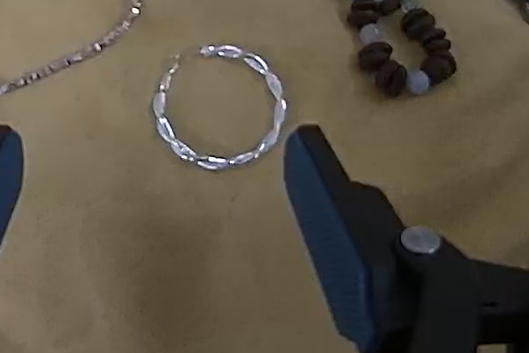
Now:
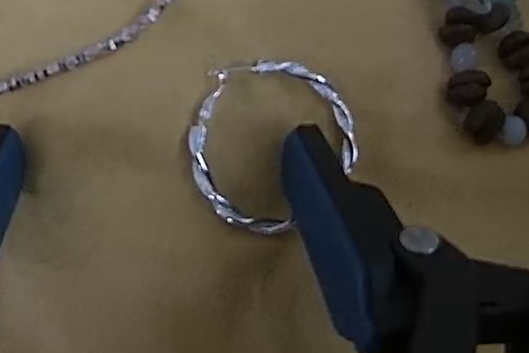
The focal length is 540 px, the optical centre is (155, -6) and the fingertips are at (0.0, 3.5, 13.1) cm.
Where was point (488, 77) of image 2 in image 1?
[390, 46]
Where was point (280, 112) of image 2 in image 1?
[223, 82]
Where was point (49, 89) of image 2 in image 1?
[51, 82]
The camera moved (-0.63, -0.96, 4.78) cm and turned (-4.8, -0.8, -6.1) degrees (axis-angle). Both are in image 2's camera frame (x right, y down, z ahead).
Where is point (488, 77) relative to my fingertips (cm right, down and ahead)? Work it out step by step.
Match in image 1: (390, 46)
Lens distortion: too large to triangulate
Estimated depth: about 11.3 cm
Right of the camera: about 8.1 cm
Down from the camera: about 2.0 cm
From the fingertips = (right, down, depth) - fingertips = (8.1, 2.0, 11.3) - (0.0, 3.5, 13.1) = (8.1, -1.5, -1.8) cm
Between the fingers? no
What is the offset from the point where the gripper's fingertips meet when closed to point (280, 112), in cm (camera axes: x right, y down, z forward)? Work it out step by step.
Match in image 1: (223, 82)
Lens distortion: small
With the camera's turn undone = (223, 82) rotated by (4.8, 0.8, 6.1) degrees = (223, 43)
Disparity in y = 43 - 112 = -69 px
Pixels from centre = 43 - (-6) = 49 px
Depth = (focal length * move down - pixels from centre * move ahead) / disparity = (540 * (-0.96) - 49 * 4.78) / (-69) = (-518.4 - 234.22) / (-69) = -752.62 / (-69) = 10.9 cm
Right of the camera = (x - centre x) * depth / focal length = (280 - 155) * 10.9 / 540 = 2.5 cm
Down from the camera = (y - centre y) * depth / focal length = (112 - (-6)) * 10.9 / 540 = 2.4 cm
From the fingertips = (right, down, depth) - fingertips = (2.5, 2.4, 10.9) - (0.0, 3.5, 13.1) = (2.5, -1.1, -2.2) cm
Between the fingers? maybe
